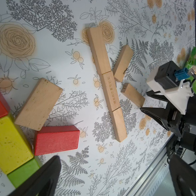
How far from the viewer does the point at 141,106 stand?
0.945 feet

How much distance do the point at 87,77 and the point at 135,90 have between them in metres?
0.126

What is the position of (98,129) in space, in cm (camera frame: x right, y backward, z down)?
(0.2, -23.6, 6.1)

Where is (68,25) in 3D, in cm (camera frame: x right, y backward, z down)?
(-4.5, -18.9, -11.1)

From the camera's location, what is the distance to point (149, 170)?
0.355 m

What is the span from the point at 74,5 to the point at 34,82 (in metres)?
0.133

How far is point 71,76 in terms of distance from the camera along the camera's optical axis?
199mm

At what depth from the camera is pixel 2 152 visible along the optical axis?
0.141 metres

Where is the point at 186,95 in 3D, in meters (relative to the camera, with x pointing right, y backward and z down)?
(0.162, -0.184, -0.005)

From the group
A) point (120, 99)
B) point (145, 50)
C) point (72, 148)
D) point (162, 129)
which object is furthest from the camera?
point (162, 129)

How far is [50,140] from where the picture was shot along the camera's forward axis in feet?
0.541

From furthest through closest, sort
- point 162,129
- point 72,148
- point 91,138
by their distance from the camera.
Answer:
1. point 162,129
2. point 91,138
3. point 72,148

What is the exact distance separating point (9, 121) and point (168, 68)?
0.223 m

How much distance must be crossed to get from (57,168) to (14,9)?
184 millimetres

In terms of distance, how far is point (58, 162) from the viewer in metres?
0.105

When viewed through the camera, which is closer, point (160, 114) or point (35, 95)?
point (35, 95)

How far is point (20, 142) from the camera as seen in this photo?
148mm

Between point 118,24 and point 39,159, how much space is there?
0.891ft

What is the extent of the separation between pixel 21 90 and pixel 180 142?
53.4cm

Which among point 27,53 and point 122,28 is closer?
point 27,53

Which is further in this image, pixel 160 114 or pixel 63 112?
pixel 160 114

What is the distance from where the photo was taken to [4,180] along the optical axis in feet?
0.559

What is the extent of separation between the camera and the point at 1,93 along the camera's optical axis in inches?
6.05
